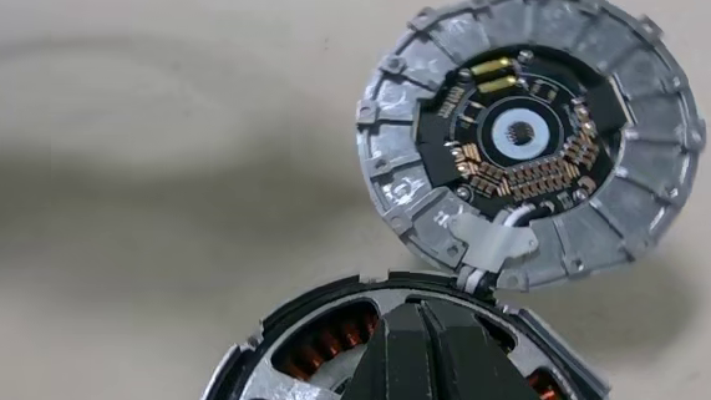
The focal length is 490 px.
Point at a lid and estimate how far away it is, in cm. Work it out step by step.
Pixel: (532, 126)
Edge pixels: (367, 183), (687, 87)
Span in pixels = √((687 − 367)² + (183 − 87)²) = 334 px
Real span ≈ 9.1 cm
Distance from the camera = focal length × real span / span in pixels = 490 × 9.1 / 334 = 13.4 cm
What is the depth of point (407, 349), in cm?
7.9
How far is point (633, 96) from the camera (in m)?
0.133
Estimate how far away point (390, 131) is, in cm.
13.8
